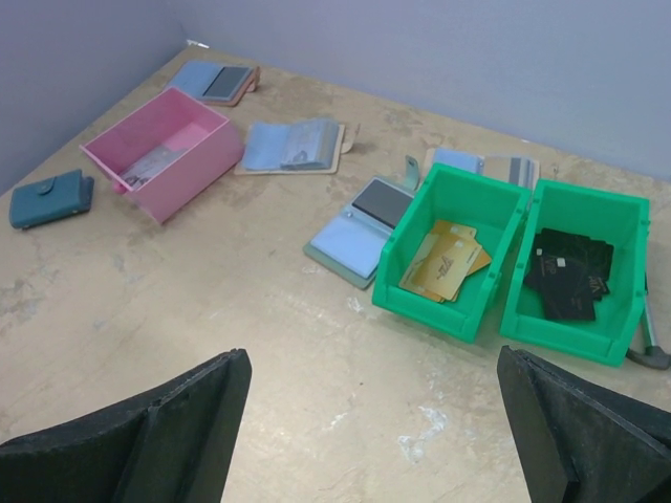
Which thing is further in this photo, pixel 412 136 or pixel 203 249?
pixel 412 136

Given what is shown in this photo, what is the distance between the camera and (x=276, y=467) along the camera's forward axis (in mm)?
461

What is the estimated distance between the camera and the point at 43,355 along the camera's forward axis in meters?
0.59

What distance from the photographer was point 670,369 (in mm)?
434

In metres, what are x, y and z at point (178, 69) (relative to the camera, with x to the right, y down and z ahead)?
(-0.301, -0.353, 0.915)

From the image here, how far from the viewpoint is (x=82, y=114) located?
862 mm

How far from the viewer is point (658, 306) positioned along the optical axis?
1.553ft

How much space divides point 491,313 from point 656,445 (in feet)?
1.53

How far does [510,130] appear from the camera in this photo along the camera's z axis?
25.85 inches

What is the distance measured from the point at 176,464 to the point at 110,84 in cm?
94.4

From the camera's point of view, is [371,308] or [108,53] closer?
[371,308]

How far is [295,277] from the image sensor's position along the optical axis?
23.08 inches

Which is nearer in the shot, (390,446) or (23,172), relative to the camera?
(390,446)

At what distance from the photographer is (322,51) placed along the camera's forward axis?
2.520 feet

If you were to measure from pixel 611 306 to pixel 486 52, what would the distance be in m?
0.36

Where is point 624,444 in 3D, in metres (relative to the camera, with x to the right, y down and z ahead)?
(0.046, 0.031, 0.068)

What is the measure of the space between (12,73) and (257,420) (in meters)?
0.67
